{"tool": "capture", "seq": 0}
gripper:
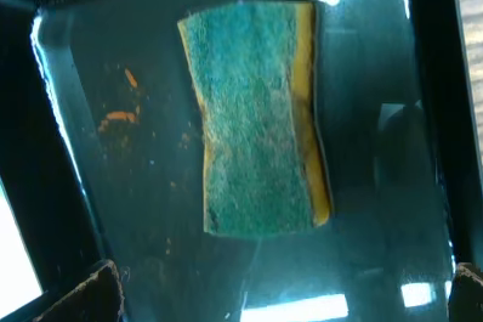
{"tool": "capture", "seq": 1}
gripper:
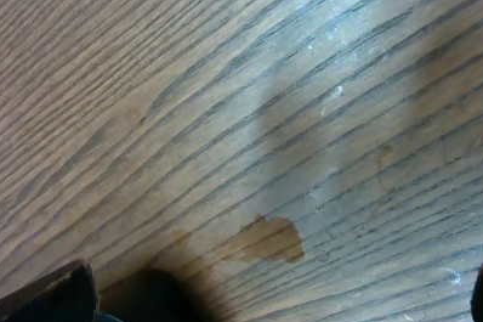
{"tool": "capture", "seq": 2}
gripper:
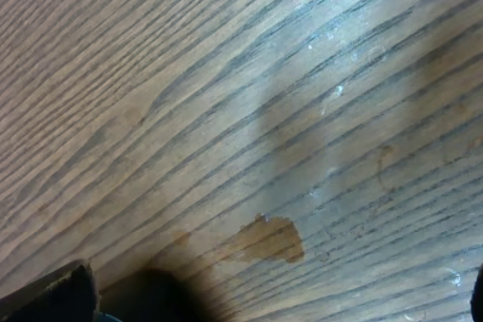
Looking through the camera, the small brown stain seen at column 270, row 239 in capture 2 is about 7.4 inches away.
